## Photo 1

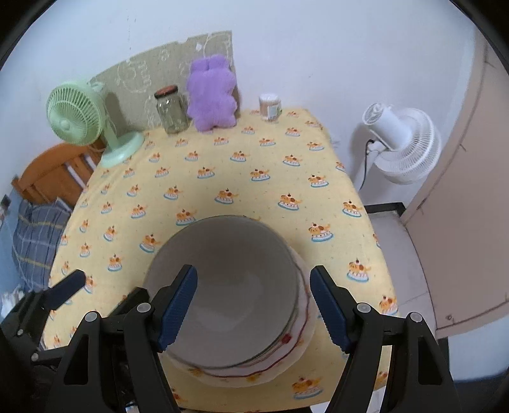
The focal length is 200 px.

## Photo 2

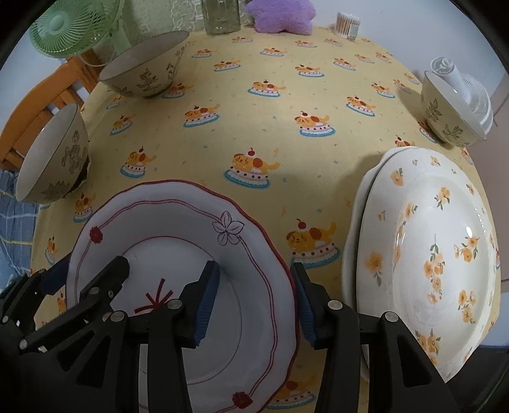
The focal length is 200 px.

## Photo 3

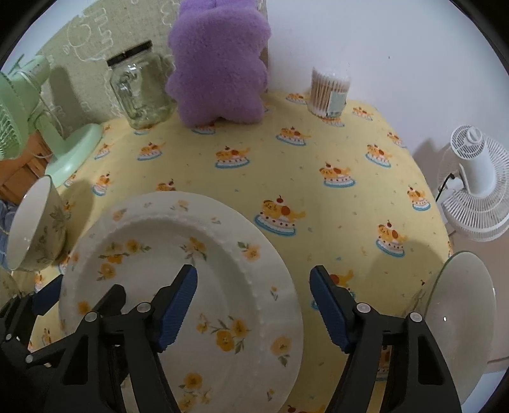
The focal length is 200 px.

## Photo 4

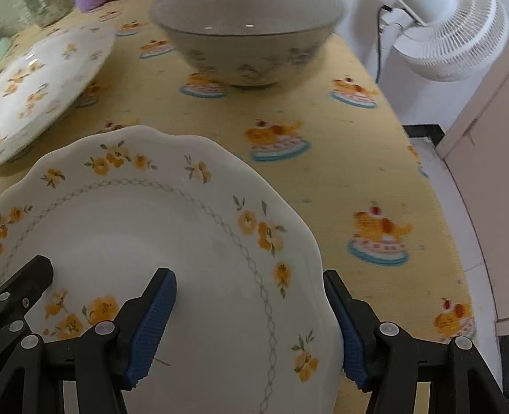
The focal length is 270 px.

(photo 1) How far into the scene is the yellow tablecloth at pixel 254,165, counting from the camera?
0.401 m
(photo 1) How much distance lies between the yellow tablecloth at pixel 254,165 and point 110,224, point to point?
0.340 m
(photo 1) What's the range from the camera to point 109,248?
0.308 m
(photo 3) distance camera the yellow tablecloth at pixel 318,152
0.210 m
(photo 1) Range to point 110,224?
0.342 m
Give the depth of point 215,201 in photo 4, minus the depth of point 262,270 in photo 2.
0.022 m
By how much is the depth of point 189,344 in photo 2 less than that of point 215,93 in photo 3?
0.134 m
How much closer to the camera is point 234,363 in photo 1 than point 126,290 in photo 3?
0.030 m
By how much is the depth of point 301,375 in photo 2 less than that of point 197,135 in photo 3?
0.131 m
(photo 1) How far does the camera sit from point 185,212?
0.343 m
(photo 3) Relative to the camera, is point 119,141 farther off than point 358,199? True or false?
true
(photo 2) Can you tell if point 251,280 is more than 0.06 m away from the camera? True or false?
true
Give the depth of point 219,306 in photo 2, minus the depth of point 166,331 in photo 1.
0.052 m
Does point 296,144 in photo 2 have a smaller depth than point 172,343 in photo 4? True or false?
false
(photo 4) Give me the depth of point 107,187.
0.134 m
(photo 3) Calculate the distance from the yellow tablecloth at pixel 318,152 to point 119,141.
0.302 m
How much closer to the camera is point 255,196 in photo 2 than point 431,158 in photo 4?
0.879 m
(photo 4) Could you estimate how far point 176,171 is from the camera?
0.128 m
